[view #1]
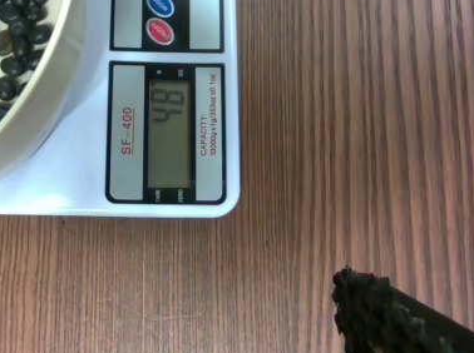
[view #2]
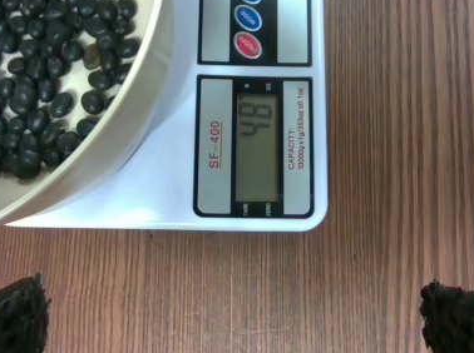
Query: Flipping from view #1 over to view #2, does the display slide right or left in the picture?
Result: right
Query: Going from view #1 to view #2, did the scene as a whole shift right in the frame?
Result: yes
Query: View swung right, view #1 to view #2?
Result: no
